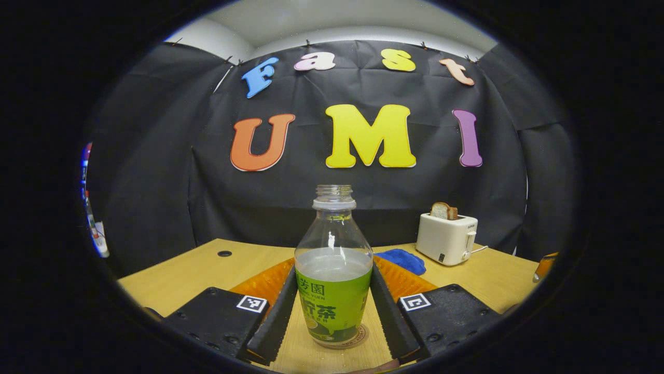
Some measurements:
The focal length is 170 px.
How far is point <217, 279> beyond the bottle at pixel <333, 249> as seen from the camera? Round it. Don't use digits. Seventeen centimetres
How far is point <438, 180> beyond point <440, 278> as seen from the camera? Round it. Don't use digits. Twenty-three centimetres
How far is point <222, 121> beyond point <271, 299> as seen from the camera? Round it. Don't use digits. Fifty-three centimetres
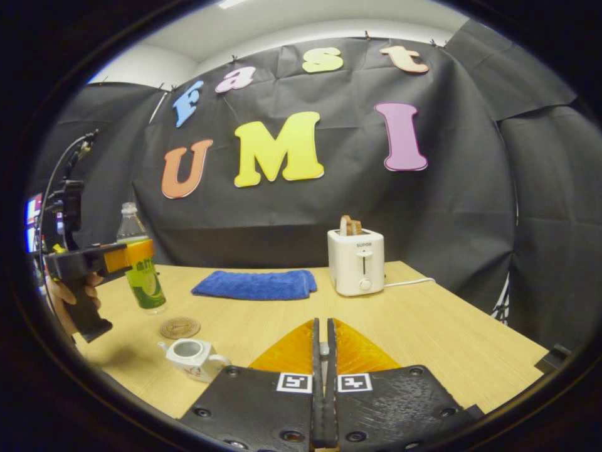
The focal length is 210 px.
How far is the toaster at pixel <356, 260> beyond the worktop at pixel <424, 326> as seen from the camera? Round it. Don't use digits. Eighteen centimetres
How far is point <237, 257> beyond the coaster at pixel <180, 327> as seen from the camera? Round it. Don't use digits. Fifty-one centimetres
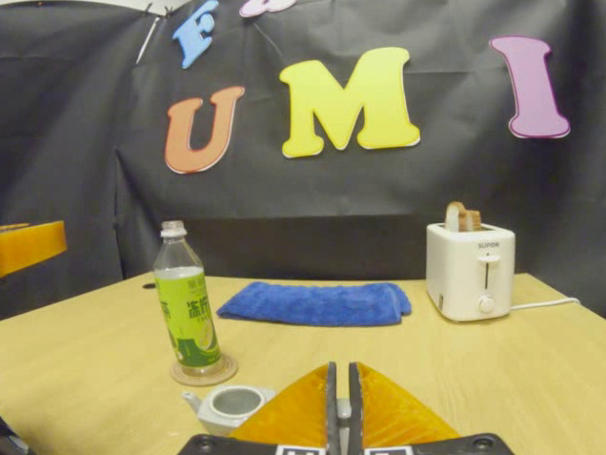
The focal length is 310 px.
How far is the towel at pixel <316, 303> beyond the toaster at pixel <470, 270> as seen from the camera? Round it. Don't use digits. Sixteen centimetres
